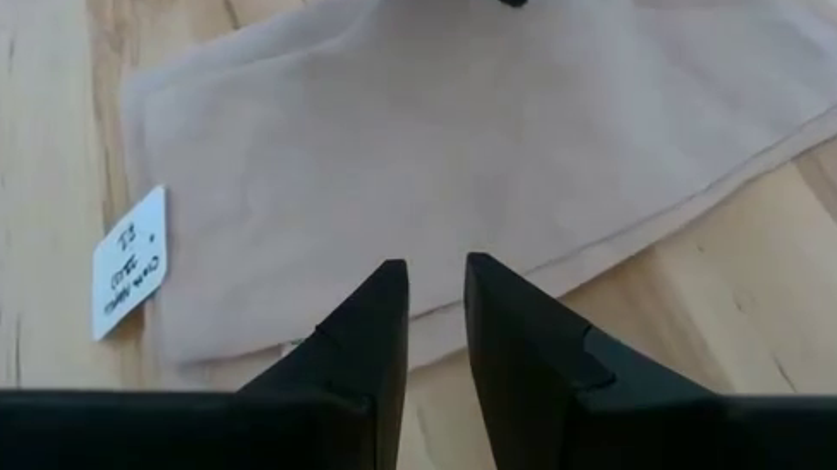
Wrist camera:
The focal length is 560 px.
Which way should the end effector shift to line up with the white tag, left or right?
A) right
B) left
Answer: B)
